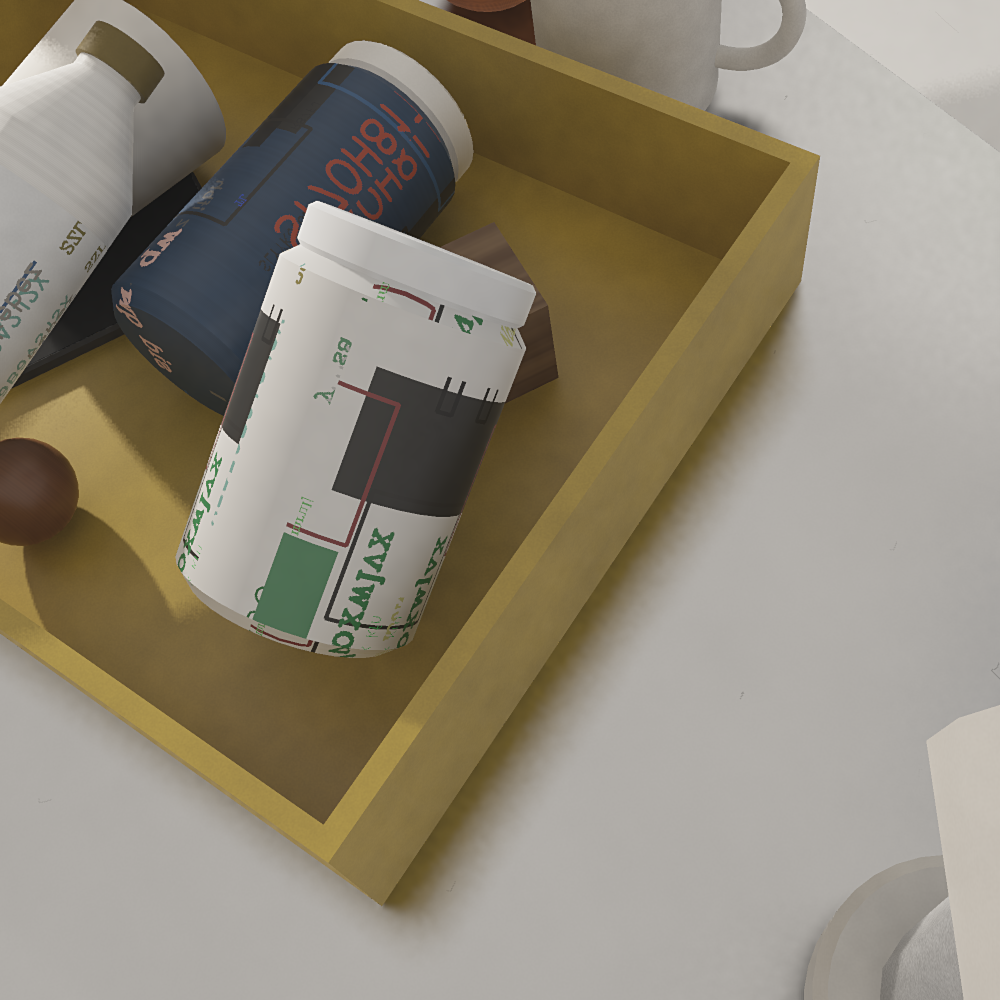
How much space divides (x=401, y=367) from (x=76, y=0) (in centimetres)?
27.5

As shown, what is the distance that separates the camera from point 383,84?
0.488 metres

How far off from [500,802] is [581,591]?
0.080 metres

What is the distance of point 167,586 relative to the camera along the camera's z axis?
1.589 feet

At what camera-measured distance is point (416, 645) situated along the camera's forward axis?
0.460m

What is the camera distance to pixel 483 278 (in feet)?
1.228

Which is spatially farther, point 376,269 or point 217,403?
point 217,403

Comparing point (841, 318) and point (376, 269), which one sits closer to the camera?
point (376, 269)

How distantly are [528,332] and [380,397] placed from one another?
0.115 m

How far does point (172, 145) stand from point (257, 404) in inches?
7.69

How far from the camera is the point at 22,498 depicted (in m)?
0.468

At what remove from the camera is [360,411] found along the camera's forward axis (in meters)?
0.372

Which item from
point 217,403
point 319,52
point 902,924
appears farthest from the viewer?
point 319,52

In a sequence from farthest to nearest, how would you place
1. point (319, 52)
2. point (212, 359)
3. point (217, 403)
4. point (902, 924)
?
point (319, 52) > point (217, 403) > point (212, 359) > point (902, 924)

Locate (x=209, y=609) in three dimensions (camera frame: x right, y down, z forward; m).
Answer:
(-0.112, 0.042, 0.477)

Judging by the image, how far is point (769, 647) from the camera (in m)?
0.446

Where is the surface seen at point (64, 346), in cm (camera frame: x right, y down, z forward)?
(-18.9, -6.7, 53.5)

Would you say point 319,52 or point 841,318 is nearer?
point 841,318

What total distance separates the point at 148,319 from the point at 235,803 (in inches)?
7.13

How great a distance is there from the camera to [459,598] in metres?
0.467

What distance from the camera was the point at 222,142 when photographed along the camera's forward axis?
0.552m

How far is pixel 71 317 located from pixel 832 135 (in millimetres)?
347

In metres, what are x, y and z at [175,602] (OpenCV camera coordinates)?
(-0.126, 0.040, 0.481)
